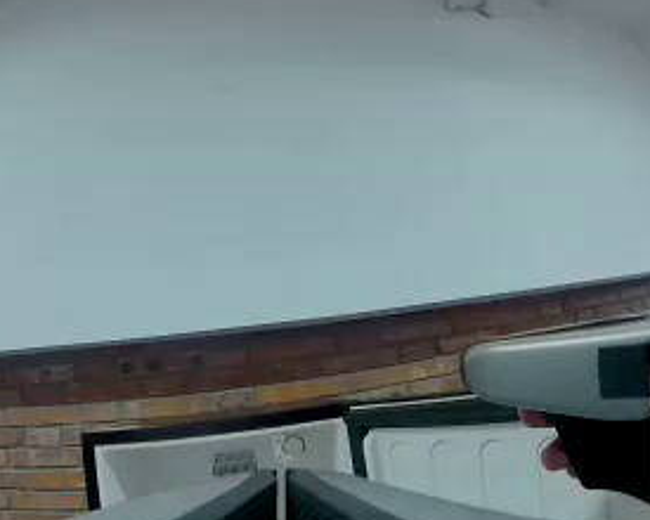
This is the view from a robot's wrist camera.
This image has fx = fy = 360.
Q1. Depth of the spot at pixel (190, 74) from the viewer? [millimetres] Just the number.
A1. 1046

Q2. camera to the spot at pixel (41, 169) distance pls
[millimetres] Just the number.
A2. 834

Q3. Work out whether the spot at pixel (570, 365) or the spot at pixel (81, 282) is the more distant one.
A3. spot at pixel (81, 282)

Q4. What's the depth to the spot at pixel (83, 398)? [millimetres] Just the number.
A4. 768

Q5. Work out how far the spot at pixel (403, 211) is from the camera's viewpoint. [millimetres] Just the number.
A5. 1008

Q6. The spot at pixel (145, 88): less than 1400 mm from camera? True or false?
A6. true

